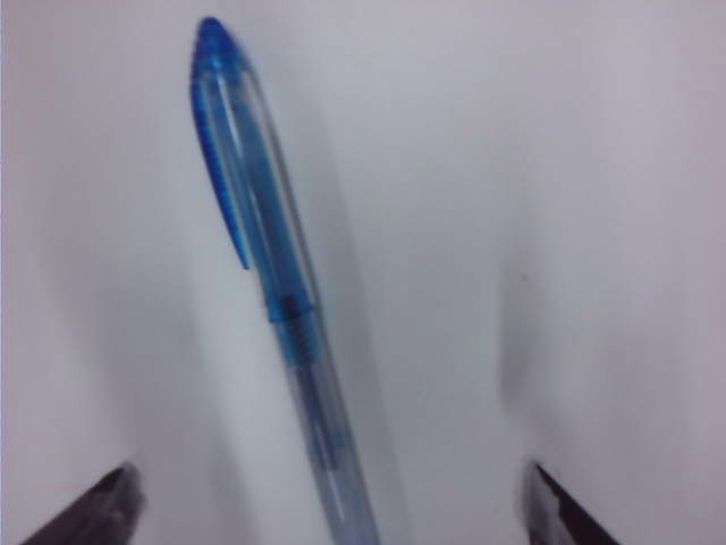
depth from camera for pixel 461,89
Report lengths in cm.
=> Roughly 12.3 cm from the viewpoint.
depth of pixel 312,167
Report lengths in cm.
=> That's 12.9 cm.
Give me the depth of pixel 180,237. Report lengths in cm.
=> Approximately 13.4 cm.
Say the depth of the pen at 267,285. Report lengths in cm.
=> It's about 12.9 cm away.
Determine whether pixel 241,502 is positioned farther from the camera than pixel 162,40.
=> yes
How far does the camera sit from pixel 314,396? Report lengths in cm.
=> Somewhere near 13.6 cm.
